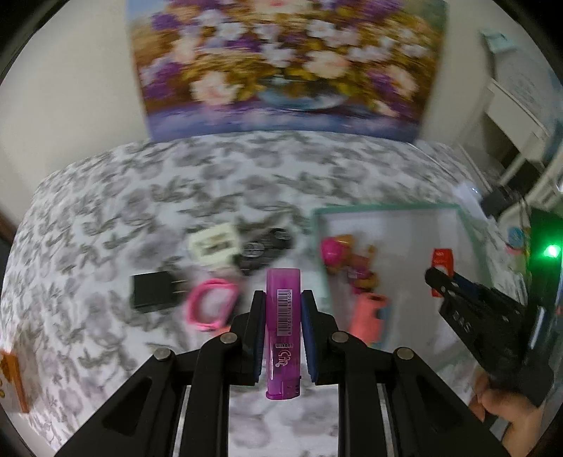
Q: How much distance separates the camera from the point at column 287, row 295? I need it in centimeters.
A: 11.6
Q: Straight-line distance, the point at column 202, row 321 to the point at column 420, row 80? I need it in centimeters.
A: 56.6
Q: The point at column 202, row 321 and the point at column 420, row 80: how much farther off is the second one? I need it in centimeters.
A: 5.8
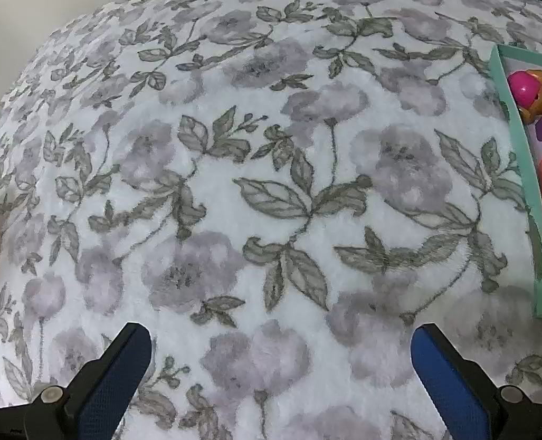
Q: How much distance separates the camera from the point at column 498, row 71? I need it in centimeters.
A: 20.4
Q: Straight-line distance, the point at column 512, row 72 to the point at column 486, row 86? I need it in centimeters.
A: 4.3
